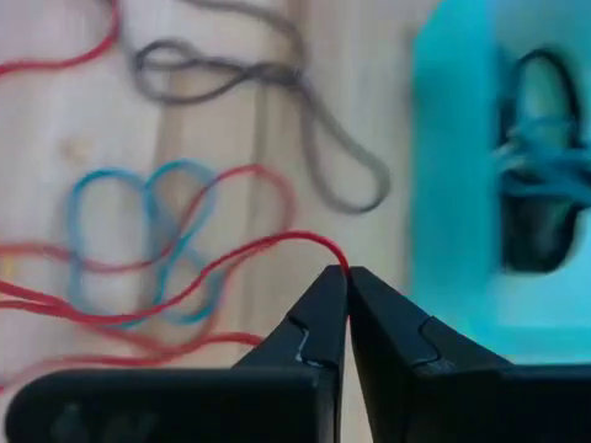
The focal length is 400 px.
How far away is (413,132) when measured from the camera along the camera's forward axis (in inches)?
8.54

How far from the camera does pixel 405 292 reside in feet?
0.668

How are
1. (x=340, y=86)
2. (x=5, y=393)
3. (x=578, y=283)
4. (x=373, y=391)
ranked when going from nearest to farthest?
(x=373, y=391) < (x=5, y=393) < (x=340, y=86) < (x=578, y=283)

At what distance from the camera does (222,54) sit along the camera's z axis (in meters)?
0.195

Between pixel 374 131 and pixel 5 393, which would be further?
pixel 374 131

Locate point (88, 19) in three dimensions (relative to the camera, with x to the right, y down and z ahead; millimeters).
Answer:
(-91, -90, 180)

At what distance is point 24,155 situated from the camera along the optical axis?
167 mm

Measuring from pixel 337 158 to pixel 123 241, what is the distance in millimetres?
107

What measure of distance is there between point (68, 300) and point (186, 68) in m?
0.113

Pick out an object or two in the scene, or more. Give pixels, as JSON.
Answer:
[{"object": "red band", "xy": [112, 319]}]

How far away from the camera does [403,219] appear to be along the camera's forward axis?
0.687 ft

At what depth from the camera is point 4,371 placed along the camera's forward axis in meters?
0.155

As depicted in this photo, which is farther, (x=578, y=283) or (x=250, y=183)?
(x=578, y=283)

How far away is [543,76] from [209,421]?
292mm

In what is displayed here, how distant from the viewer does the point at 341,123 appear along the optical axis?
0.208m

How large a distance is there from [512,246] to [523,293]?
0.038m

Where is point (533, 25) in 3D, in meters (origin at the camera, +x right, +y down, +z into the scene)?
(0.136, -0.112, 0.219)

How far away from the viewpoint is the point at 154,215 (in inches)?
6.96
